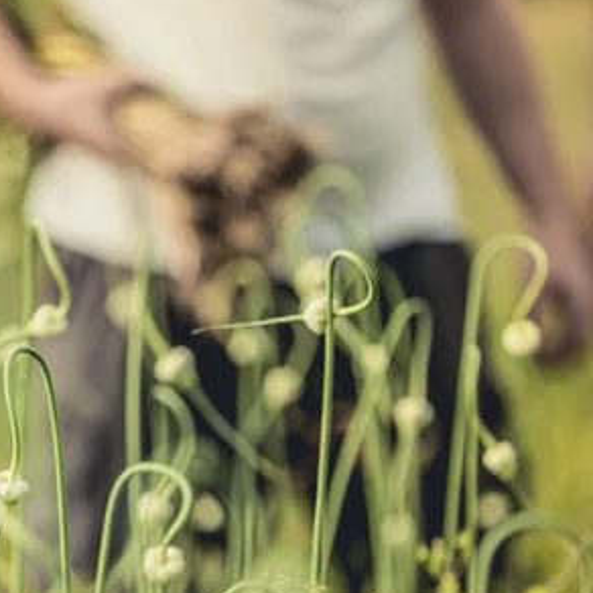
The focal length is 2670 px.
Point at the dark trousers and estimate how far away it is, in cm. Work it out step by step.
Location: (104, 397)
Edge pixels: (63, 417), (486, 372)
Span in the image = sqrt((486 - 63)^2 + (417 - 372)^2) = 425 px
Real span: about 40.5 cm
Depth = focal length * real span / span in the image = 2670 * 40.5 / 425 = 254.4 cm
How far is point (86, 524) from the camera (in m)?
2.568
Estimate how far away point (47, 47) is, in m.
2.549
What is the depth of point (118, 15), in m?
2.464
